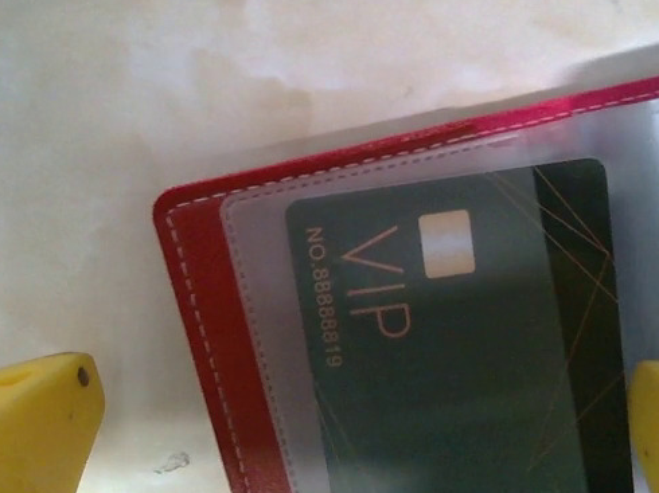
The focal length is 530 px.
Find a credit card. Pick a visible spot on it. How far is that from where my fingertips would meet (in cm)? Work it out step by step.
Where the fingertips would meet: at (364, 384), depth ~ 9.4 cm
Credit card: at (459, 313), depth ~ 9.0 cm
Forward = object depth - fingertip depth = 9.0 - 9.4 = -0.4 cm
Right of the fingertips ~ 1.6 cm
Down from the fingertips ~ -1.3 cm
Distance = sqrt(forward**2 + right**2 + down**2) = sqrt((-0.4)**2 + 1.6**2 + (-1.3)**2) = 2.1 cm
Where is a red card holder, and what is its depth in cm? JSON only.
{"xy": [205, 280], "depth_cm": 9.2}
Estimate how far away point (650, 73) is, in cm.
9.6
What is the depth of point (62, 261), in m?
0.10
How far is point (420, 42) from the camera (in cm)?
9.5
